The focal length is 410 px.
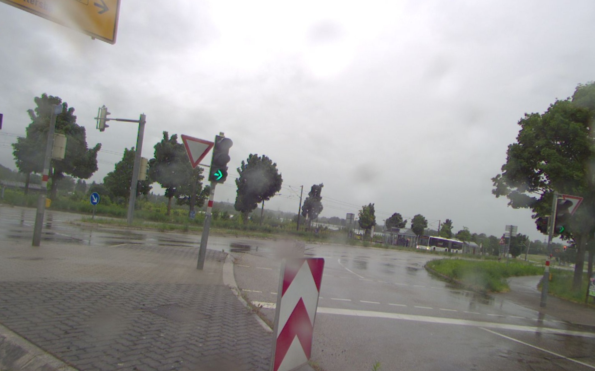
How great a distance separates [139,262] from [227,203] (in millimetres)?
2501

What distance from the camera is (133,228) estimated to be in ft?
67.2

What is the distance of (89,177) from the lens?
40.6 metres

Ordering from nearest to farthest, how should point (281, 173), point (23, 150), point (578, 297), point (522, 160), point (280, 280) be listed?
point (280, 280) → point (578, 297) → point (522, 160) → point (23, 150) → point (281, 173)

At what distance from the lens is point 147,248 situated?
496 inches

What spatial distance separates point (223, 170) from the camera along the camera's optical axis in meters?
10.3

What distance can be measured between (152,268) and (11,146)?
3454 centimetres

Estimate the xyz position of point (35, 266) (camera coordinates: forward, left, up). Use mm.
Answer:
(7784, 4827, -1467)

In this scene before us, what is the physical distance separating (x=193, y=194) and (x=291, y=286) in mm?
44303

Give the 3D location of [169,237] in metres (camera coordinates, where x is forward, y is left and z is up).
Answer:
(19.18, 5.87, -2.35)

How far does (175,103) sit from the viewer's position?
33.0 feet

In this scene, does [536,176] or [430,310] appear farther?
[536,176]

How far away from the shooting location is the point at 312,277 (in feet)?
39.7

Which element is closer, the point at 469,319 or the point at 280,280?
the point at 469,319

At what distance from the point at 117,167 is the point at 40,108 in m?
18.4

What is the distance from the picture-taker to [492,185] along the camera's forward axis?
68.0 ft

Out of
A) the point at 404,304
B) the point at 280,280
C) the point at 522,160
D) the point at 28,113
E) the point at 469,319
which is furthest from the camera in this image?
the point at 28,113

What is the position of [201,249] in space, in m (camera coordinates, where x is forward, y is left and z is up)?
(14.26, 3.30, -2.16)

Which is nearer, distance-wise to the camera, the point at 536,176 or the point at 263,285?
the point at 263,285

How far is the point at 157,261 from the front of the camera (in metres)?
10.6

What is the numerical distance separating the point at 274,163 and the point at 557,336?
4539 centimetres

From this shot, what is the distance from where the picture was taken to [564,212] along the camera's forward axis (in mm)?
12678

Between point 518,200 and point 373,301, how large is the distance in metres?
13.4
